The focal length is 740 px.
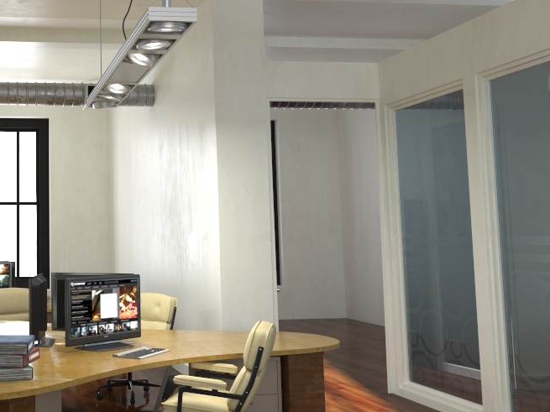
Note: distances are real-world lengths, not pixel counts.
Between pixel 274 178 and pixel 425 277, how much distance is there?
7.94 metres

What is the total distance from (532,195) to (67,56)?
7.22 m

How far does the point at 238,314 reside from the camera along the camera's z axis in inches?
302

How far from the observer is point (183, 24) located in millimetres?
4524

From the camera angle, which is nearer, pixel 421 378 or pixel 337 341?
pixel 337 341

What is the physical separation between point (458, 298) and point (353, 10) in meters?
4.21

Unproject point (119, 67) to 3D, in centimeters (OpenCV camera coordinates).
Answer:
(-115, -105, 554)

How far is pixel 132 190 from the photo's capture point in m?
11.9

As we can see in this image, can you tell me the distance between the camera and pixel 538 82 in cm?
634

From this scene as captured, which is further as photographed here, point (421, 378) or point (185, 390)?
point (421, 378)

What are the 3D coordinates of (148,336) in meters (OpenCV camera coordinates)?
(-1.08, 1.14, 6.49)

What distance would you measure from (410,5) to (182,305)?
466 cm

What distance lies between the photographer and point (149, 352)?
5.46 m

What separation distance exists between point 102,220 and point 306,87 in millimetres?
7107

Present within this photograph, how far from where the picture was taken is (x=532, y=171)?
6433 millimetres

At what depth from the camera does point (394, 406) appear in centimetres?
761

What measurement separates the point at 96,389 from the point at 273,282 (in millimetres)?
2171

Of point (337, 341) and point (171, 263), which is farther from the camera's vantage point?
point (171, 263)

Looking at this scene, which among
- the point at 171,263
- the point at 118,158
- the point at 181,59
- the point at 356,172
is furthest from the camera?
the point at 356,172

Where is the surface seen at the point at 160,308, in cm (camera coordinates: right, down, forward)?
(-113, 104, 758)

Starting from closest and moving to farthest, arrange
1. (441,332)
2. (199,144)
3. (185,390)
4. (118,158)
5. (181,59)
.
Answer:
(185,390)
(441,332)
(199,144)
(181,59)
(118,158)

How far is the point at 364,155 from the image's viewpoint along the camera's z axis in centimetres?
1491

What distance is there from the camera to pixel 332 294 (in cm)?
1563
